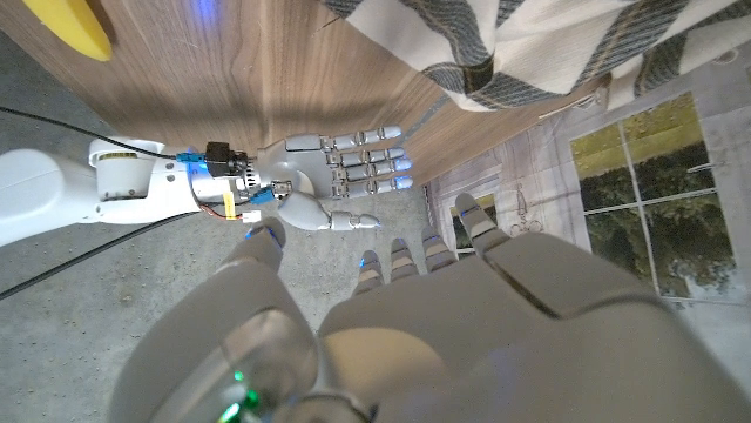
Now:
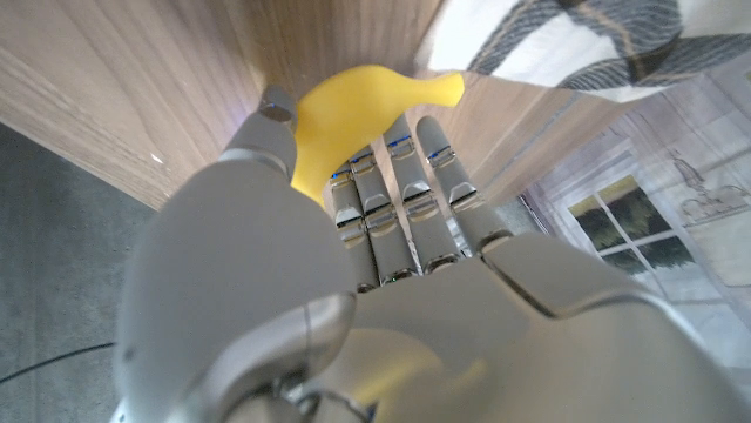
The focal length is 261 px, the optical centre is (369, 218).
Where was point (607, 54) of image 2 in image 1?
[450, 57]
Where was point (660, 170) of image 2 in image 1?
[508, 196]
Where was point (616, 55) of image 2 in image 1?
[454, 61]
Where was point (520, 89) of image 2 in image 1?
[387, 56]
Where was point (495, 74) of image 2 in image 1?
[350, 21]
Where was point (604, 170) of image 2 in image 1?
[480, 185]
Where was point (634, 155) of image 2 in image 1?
[499, 179]
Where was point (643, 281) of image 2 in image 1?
hidden
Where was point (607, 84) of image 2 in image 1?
[453, 86]
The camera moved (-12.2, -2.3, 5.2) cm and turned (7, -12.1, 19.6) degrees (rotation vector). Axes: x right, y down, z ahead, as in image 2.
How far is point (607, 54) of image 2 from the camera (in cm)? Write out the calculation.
Match in image 1: (450, 57)
Lens distortion: small, but non-square pixels can throw off triangulation
Estimated depth ≈ 23.9 cm
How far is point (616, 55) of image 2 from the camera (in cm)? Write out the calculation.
Match in image 1: (454, 61)
Lens distortion: small, but non-square pixels can throw off triangulation
Estimated depth ≈ 23.6 cm
